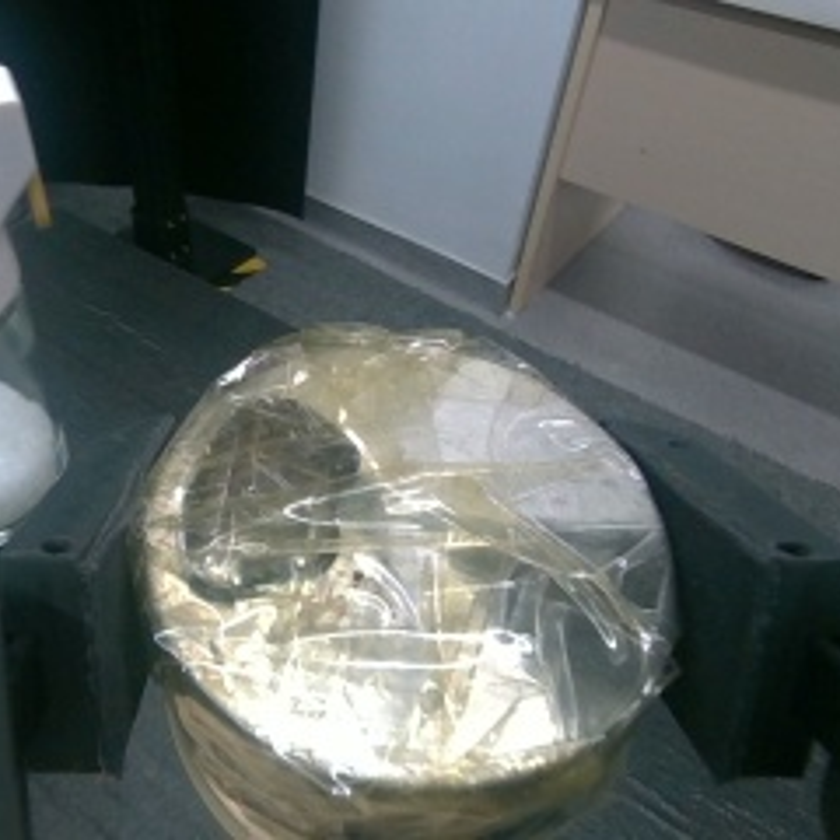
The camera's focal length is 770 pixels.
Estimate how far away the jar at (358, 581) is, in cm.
8.1
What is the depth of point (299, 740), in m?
0.07
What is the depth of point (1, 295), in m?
0.21
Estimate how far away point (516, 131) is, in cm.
153.7
